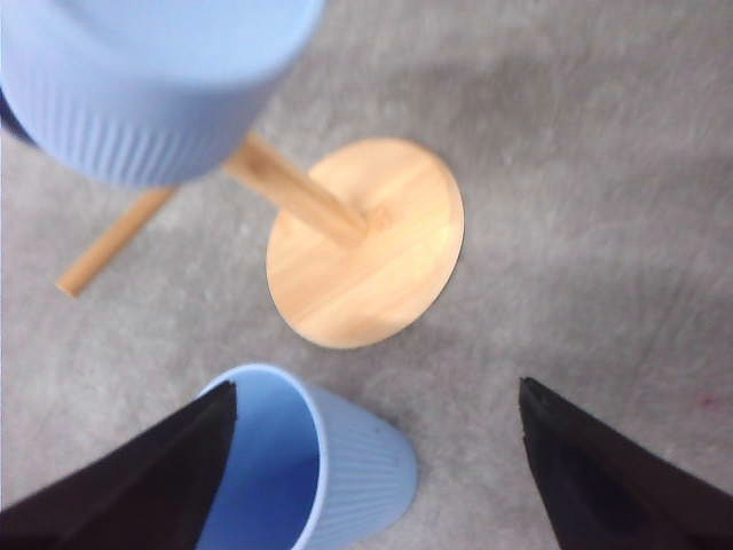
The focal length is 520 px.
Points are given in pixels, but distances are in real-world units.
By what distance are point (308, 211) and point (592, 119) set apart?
0.568 ft

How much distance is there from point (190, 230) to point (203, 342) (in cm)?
11.1

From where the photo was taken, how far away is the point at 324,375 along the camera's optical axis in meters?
0.333

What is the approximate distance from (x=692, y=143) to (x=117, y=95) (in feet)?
0.883

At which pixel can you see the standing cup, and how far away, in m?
(331, 470), 0.193 m

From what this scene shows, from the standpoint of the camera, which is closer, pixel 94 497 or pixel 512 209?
pixel 94 497

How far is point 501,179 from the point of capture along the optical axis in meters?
0.319

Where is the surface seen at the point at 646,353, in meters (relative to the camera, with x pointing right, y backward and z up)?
(0.128, -0.248, -0.038)

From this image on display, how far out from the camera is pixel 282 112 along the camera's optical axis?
1.476 ft

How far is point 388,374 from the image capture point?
1.020 ft

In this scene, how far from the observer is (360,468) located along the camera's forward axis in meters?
0.216

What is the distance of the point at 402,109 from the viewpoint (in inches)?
14.97

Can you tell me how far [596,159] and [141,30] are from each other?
0.246 m

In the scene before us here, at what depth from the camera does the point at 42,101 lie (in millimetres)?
138

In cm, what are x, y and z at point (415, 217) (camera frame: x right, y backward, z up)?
(2.4, -32.4, 3.5)

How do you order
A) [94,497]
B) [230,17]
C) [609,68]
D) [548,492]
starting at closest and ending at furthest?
[94,497], [548,492], [230,17], [609,68]

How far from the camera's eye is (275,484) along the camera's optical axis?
10.50 inches

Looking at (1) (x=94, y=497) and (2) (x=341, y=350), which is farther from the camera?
(2) (x=341, y=350)
